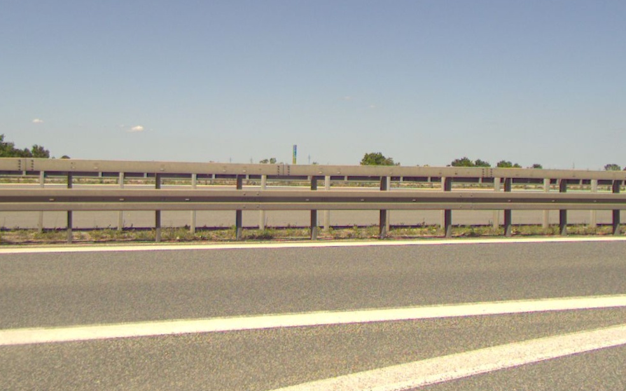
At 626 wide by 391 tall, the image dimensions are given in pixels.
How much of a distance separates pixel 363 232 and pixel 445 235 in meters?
1.49

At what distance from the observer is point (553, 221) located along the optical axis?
599 inches

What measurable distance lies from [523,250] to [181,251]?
484 centimetres

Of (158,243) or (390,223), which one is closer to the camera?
(158,243)

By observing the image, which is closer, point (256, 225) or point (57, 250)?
point (57, 250)

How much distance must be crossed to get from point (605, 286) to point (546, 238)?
366 cm

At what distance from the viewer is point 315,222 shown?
12.9m

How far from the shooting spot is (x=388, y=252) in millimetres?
8664

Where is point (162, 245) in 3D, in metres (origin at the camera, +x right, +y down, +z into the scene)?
(-2.03, 0.65, 8.33)

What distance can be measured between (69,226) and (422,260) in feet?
20.7

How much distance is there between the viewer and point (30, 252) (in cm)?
748

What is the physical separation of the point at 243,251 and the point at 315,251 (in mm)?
994

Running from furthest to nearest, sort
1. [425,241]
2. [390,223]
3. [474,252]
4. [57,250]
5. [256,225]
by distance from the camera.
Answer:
[390,223] → [256,225] → [425,241] → [474,252] → [57,250]

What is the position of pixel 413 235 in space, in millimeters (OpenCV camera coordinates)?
(1597, 605, 10462)

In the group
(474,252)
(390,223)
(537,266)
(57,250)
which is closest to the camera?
(57,250)

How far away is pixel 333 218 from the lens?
1461cm

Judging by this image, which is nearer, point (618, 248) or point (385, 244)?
point (385, 244)

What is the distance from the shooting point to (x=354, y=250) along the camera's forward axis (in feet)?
28.7

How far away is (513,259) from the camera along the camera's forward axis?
8512 mm

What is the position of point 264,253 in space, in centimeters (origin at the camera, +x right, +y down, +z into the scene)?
(-64, 71, 803)

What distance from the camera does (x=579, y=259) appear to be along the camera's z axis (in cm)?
872

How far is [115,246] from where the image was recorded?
815 centimetres

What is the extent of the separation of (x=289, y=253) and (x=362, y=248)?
1.29 m
